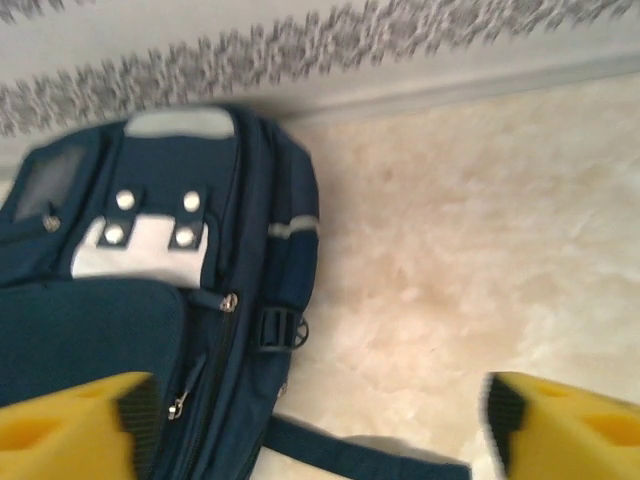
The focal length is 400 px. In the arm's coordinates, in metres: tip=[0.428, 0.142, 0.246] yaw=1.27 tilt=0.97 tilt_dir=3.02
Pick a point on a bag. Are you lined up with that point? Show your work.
Bag: pixel (158, 230)
Where the gripper would land if lowered vertically: (398, 436)
Error right in the picture: about -0.175 m
Error up in the picture: about 0.151 m
Picture right, in the arm's axes = (cos(yaw), sin(yaw)) = (cos(1.27), sin(1.27)) = (0.296, 0.955)
Picture up, in the arm's axes = (-sin(yaw), cos(yaw)) = (-0.955, 0.296)
Move = error right * picture right + error up * picture up = -0.175 * (0.296, 0.955) + 0.151 * (-0.955, 0.296) = (-0.196, -0.122) m
Goal = tip + move = (0.428, 0.142) + (-0.196, -0.122) = (0.232, 0.020) m
Distance to move = sqrt((-0.196)^2 + (-0.122)^2) = 0.231 m
Lined up (within 0.02 m)? 0.231 >= 0.02, so no
